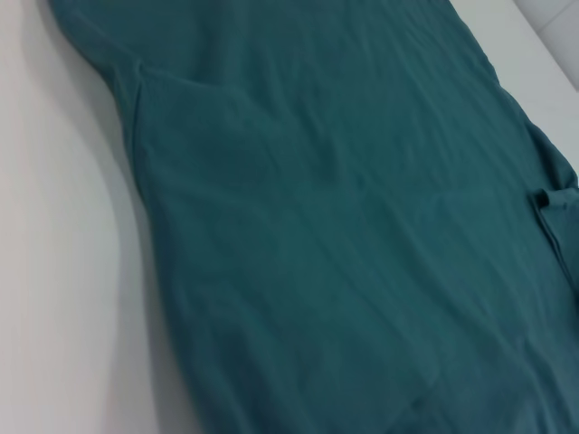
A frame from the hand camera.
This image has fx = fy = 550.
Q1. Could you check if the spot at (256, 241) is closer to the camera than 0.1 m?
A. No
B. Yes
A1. A

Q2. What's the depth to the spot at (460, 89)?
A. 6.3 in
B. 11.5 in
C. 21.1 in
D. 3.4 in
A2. C

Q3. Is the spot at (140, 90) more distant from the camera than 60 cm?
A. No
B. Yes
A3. A

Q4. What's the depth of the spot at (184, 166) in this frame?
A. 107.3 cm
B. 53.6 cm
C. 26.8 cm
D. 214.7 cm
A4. C

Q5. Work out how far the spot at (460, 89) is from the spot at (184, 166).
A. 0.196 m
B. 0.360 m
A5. B

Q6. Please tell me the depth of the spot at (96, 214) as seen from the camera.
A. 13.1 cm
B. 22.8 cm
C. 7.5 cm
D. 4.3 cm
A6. B

